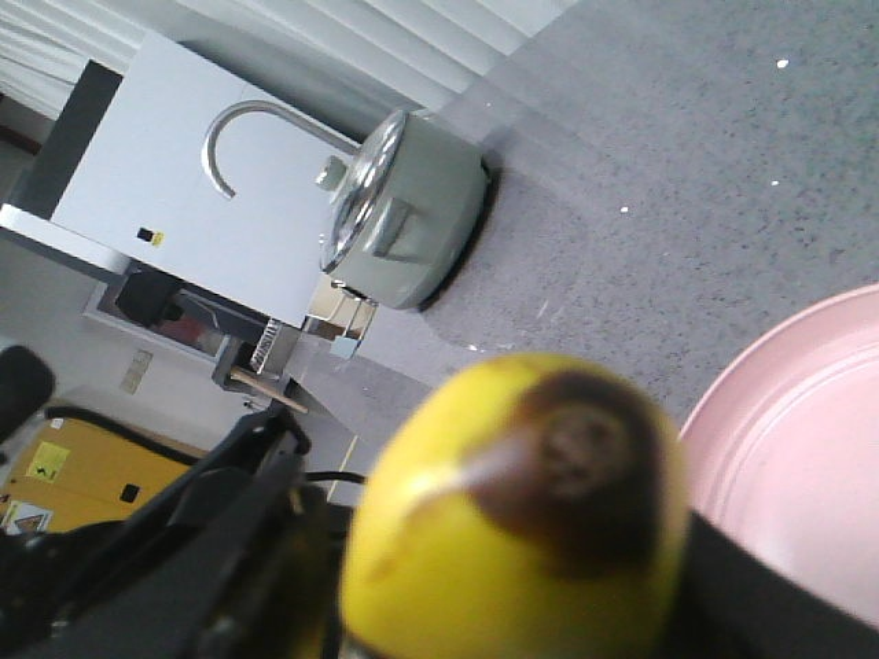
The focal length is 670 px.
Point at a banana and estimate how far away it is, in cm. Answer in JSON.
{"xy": [519, 527], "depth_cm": 6.2}
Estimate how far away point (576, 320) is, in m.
0.53
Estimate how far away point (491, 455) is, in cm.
6.4
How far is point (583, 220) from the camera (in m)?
0.60
